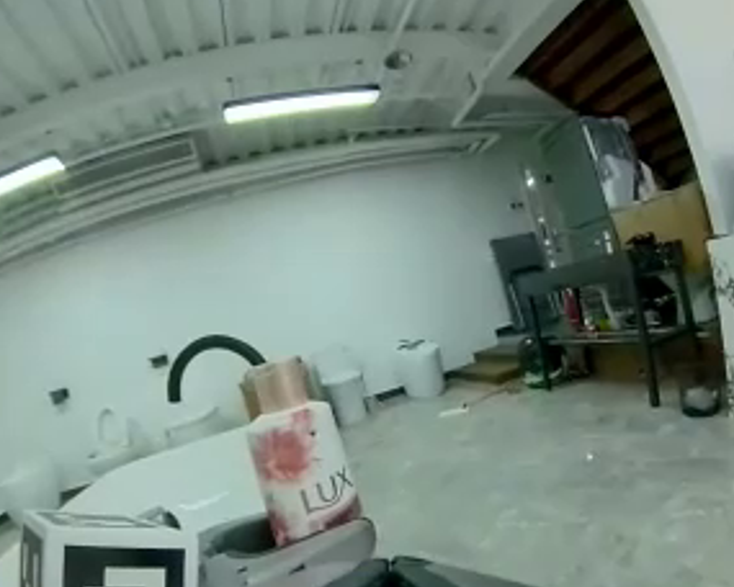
**I'd like to know which is nearer the camera: pixel <485, 166> or the bottle located at <300, 464>.**
bottle located at <300, 464>

**What depth does the camera see pixel <560, 243> at? Use feet. Just the number.**
14.9

**Depth ordering question: pixel <557, 235> in front of pixel <96, 276> relative to the camera? (Y/N)**
N

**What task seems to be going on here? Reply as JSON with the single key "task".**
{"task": "holding a white and pink LUX bottle in the gripper, perhaps to move it"}

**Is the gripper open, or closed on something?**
Closed on a bottle

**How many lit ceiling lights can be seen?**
Two

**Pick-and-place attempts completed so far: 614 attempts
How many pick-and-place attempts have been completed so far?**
So far, 614 attempts have been completed.

**What depth would a depth sensor at the camera report for pixel <266, 343>? Use feet. Just the number.**
12.2

